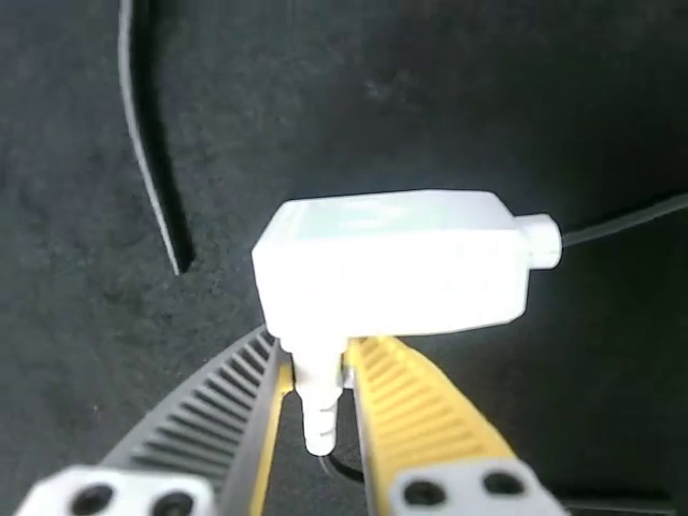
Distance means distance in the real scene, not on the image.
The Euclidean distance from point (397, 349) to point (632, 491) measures 10.8 centimetres.
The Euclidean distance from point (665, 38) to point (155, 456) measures 12.4 centimetres.
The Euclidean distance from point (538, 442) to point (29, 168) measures 15.4 centimetres.
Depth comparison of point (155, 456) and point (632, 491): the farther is point (632, 491).
